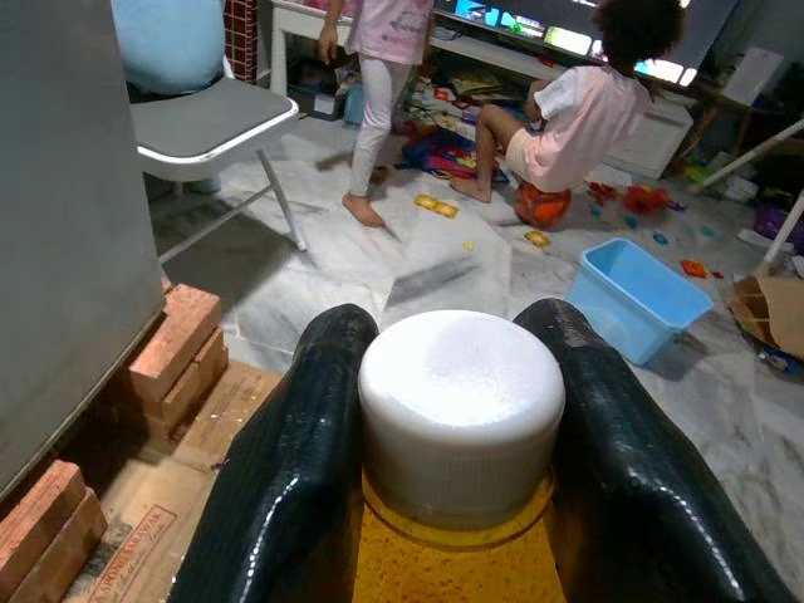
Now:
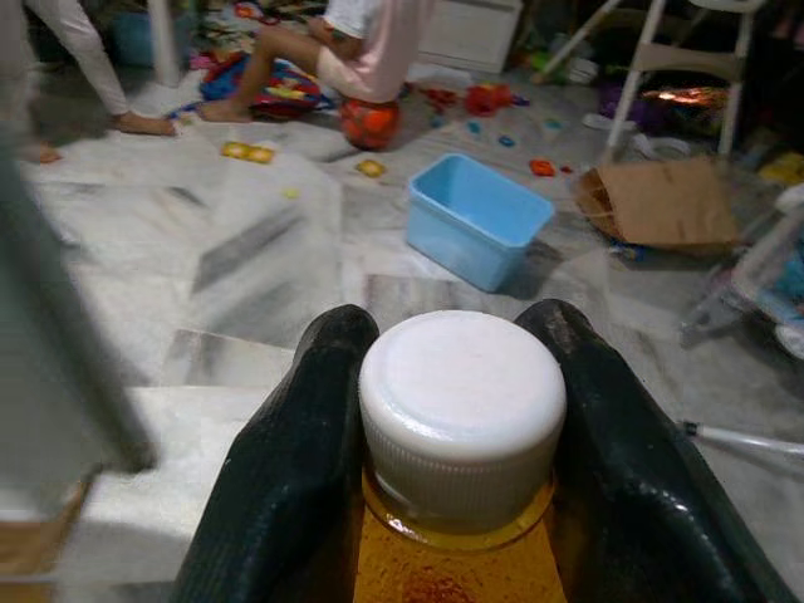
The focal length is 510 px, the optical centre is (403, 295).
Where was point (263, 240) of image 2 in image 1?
[444, 278]
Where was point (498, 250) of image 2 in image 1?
[657, 327]
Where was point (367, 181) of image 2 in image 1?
[533, 249]
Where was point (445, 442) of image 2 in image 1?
moved
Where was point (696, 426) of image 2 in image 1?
out of view
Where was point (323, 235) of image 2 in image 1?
[493, 284]
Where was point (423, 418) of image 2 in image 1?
moved
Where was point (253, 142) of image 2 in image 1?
[440, 198]
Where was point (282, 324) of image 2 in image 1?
hidden
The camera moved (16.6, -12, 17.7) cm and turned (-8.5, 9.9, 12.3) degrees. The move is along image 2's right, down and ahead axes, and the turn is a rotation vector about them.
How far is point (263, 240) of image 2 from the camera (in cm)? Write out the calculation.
Same point in image 1: (444, 278)
Lens distortion: small
Without the rotation = (444, 278) rotated by (8.5, -9.9, -12.3) degrees = (343, 203)
Parallax in x = 343 - 263 = 80 px
Pixels from centre = 343 - 403 = -60 px
Depth = (focal length * move right - pixels from centre * move ahead) / parallax = (510 * 16.6 - (-60) * 17.7) / 80 = (8466 - (-1062)) / 80 = 9528 / 80 = 119.1 cm
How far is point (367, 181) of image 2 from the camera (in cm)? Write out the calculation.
Same point in image 1: (533, 249)
Lens distortion: small
Without the rotation = (533, 249) rotated by (8.5, -9.9, -12.3) degrees = (424, 156)
Parallax in x = 424 - 367 = 57 px
Pixels from centre = 424 - 403 = 21 px
Depth = (focal length * move right - pixels from centre * move ahead) / parallax = (510 * 16.6 - 21 * 17.7) / 57 = (8466 - 371.7) / 57 = 8094.3 / 57 = 142.0 cm
